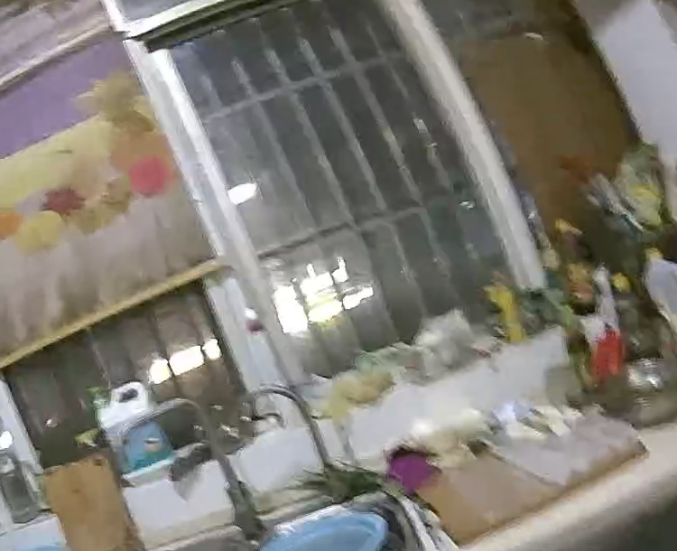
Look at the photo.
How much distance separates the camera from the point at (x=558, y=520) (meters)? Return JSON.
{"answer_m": 0.74}
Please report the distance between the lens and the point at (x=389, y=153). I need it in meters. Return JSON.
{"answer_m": 1.55}
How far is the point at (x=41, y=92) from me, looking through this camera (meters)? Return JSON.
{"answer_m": 1.30}
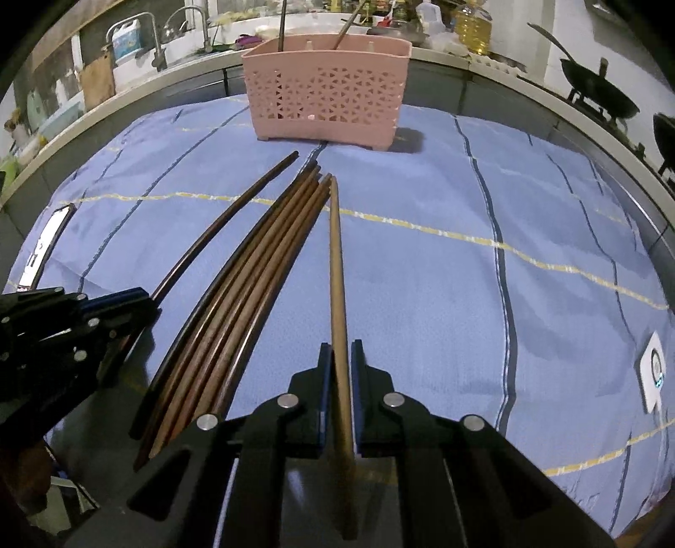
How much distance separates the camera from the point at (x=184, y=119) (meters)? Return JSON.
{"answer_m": 0.31}
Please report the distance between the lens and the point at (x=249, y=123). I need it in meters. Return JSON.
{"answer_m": 0.28}
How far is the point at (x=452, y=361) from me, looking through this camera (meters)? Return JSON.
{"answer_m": 0.12}
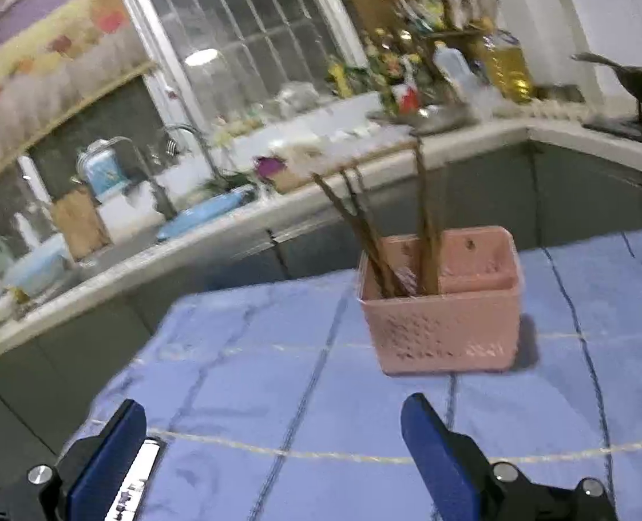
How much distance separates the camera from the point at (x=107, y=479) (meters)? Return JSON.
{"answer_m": 0.07}
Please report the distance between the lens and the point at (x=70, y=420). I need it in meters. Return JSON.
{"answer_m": 0.84}
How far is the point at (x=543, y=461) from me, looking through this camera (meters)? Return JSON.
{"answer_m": 0.22}
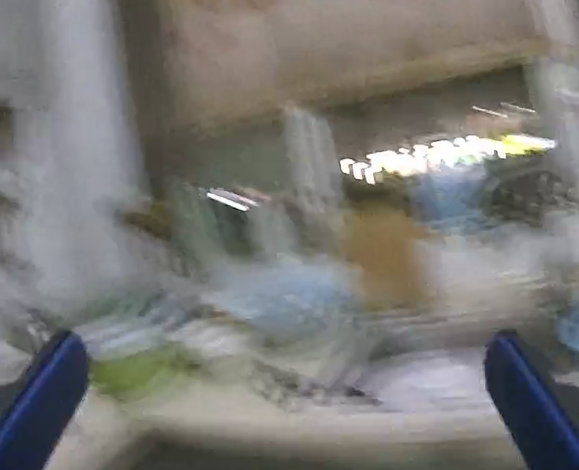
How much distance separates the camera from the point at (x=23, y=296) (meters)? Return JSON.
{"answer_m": 1.17}
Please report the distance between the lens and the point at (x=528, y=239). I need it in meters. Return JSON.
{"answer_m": 1.05}
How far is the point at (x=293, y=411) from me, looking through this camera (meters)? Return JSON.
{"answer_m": 0.81}
